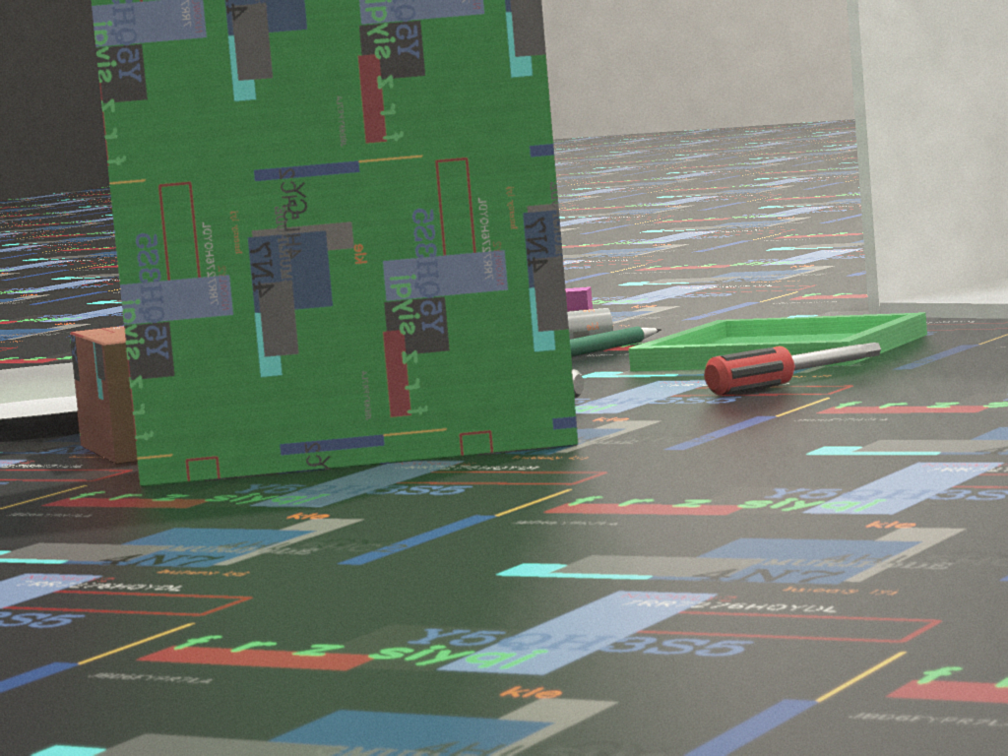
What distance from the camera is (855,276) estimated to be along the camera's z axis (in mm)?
1907

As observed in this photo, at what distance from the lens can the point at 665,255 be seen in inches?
87.93

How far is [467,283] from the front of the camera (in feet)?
3.928

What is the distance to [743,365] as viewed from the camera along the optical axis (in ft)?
4.367

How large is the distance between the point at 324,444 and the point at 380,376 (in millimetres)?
38

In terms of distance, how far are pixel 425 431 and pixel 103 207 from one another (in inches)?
113.96

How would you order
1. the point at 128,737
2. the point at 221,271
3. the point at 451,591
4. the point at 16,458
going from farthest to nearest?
1. the point at 16,458
2. the point at 221,271
3. the point at 451,591
4. the point at 128,737

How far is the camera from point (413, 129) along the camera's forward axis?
1189 mm

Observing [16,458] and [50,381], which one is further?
[50,381]

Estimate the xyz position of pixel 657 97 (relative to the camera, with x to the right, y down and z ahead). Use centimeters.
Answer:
(28.4, -51.9, 523.1)

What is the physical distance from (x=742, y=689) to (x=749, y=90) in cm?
445.6

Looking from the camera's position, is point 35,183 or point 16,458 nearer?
point 16,458

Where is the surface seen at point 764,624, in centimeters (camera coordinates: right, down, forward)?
(7.5, 7.1, 81.2)

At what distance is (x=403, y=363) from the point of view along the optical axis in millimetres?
1199

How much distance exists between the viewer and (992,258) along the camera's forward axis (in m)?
1.700

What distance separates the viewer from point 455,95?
1.188 m

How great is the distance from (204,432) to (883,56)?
1.936ft
